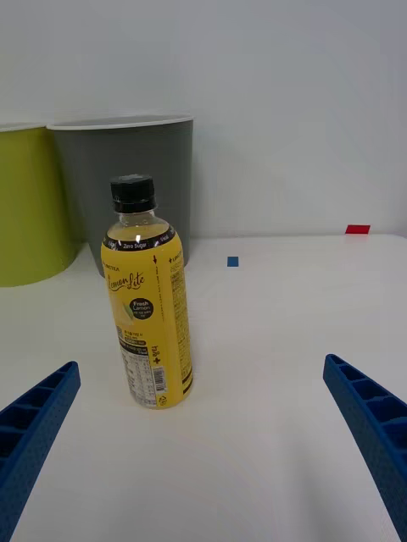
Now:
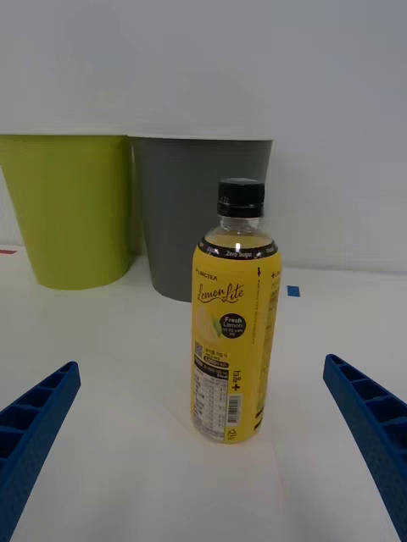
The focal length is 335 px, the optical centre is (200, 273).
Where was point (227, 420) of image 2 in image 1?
[156, 389]
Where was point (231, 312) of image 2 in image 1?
[138, 296]
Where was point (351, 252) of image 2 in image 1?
[287, 218]
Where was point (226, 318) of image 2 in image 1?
[135, 303]
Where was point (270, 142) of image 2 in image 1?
[190, 122]
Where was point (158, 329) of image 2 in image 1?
[102, 314]
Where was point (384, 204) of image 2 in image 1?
[311, 169]
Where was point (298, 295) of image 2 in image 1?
[236, 265]
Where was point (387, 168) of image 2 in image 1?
[310, 134]
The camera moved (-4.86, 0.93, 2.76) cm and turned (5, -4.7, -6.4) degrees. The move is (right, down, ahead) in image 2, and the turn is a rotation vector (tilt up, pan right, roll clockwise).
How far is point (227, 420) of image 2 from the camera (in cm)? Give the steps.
In image 1: (156, 389)
Lens distortion: small
With the camera's turn undone = (156, 389) rotated by (-5, 4.7, 6.4) degrees = (168, 417)
Disparity in x = 168 - 227 = -59 px
Pixels from centre = 168 - 200 = -32 px
Depth = (focal length * move right - pixels from centre * move ahead) / disparity = (335 * (-4.86) - (-32) * 2.76) / (-59) = (-1628.1 - (-88.32)) / (-59) = -1539.78 / (-59) = 26.1 cm
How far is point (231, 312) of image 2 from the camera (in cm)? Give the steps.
In image 1: (138, 296)
Lens distortion: small
With the camera's turn undone = (138, 296) rotated by (-5, 4.7, 6.4) degrees = (162, 320)
Disparity in x = 162 - 231 = -69 px
Pixels from centre = 162 - 200 = -38 px
Depth = (focal length * move right - pixels from centre * move ahead) / disparity = (335 * (-4.86) - (-38) * 2.76) / (-69) = (-1628.1 - (-104.88)) / (-69) = -1523.22 / (-69) = 22.1 cm
